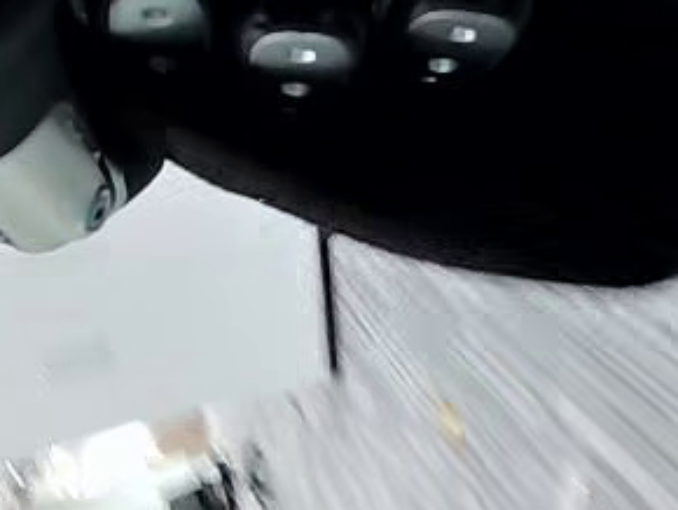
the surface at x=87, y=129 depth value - 0.09 m
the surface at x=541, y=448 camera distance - 1.70 m
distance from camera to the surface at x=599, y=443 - 1.51 m
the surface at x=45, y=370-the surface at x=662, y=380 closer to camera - the surface at x=662, y=380
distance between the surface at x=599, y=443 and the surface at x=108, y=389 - 1.53 m
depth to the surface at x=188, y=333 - 2.37 m
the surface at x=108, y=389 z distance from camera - 2.34 m
